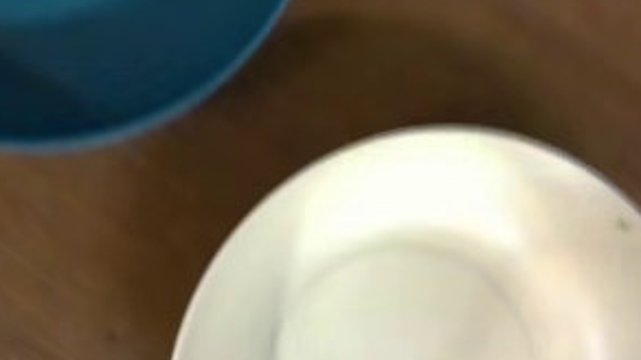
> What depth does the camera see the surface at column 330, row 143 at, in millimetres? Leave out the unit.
304
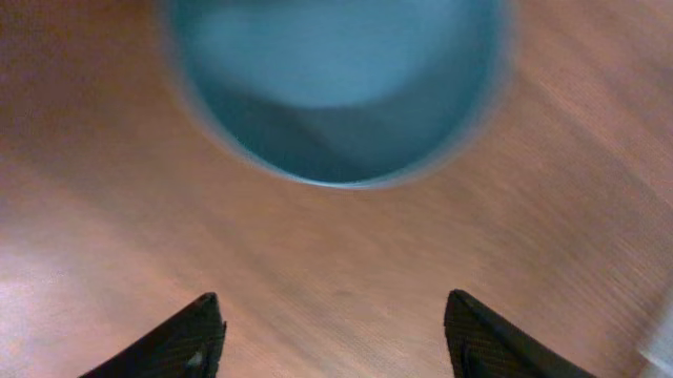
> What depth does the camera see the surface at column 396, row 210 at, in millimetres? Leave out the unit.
249
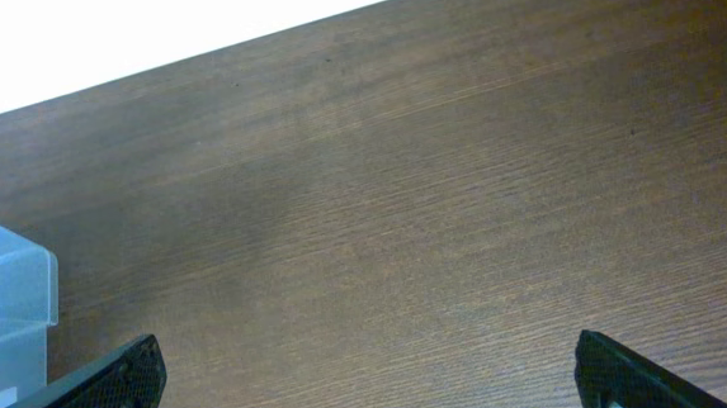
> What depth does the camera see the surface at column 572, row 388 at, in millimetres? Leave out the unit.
278
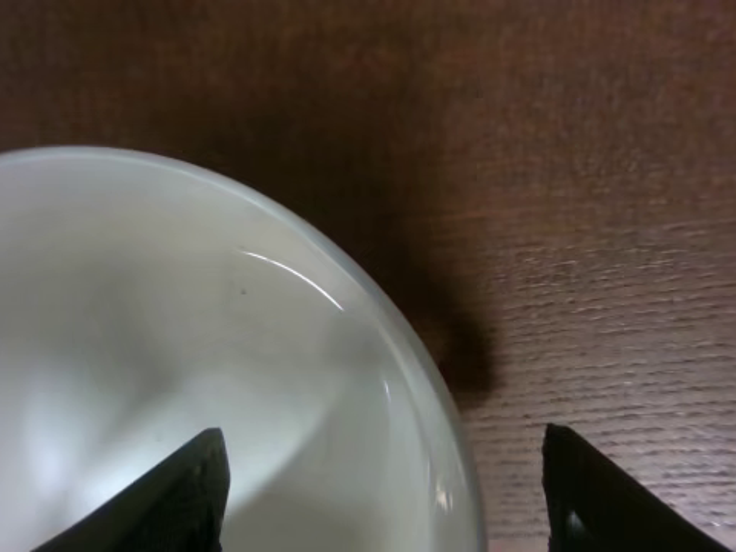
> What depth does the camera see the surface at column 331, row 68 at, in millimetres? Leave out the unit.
112
